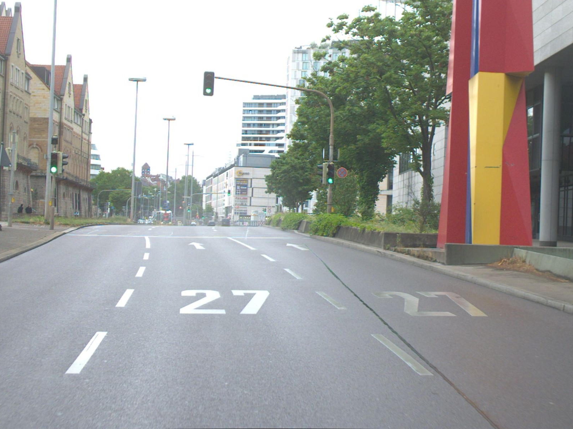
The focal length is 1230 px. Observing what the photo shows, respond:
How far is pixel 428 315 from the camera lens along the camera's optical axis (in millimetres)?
15971

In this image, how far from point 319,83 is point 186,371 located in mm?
47486

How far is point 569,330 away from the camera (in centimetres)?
1449

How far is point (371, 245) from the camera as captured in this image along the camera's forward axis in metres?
34.9

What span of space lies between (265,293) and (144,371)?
8603mm

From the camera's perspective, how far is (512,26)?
2741cm

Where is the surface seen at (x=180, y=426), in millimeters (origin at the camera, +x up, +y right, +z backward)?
(-1402, -704, -8136)

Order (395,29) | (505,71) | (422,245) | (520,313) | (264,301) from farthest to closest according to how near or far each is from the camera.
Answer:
(395,29) > (422,245) > (505,71) > (264,301) > (520,313)

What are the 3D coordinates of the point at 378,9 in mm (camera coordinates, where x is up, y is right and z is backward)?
(6756, 3056, -40720)

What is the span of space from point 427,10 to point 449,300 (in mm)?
26676

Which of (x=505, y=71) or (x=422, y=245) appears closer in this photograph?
(x=505, y=71)

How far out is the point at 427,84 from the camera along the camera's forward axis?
42551 millimetres

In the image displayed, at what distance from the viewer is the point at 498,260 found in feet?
84.4

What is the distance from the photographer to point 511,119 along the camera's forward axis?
27390 mm

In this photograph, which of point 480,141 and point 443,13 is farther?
point 443,13

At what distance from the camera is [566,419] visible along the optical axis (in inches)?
341

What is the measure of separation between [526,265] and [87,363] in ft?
48.8

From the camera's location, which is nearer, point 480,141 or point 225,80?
point 480,141

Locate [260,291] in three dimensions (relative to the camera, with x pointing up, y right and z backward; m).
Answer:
(-1.21, -0.41, -19.46)

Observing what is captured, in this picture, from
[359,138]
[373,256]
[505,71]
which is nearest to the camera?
[505,71]

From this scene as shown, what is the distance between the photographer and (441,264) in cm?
2593

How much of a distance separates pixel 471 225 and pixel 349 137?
2596 centimetres

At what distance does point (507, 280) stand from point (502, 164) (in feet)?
21.5
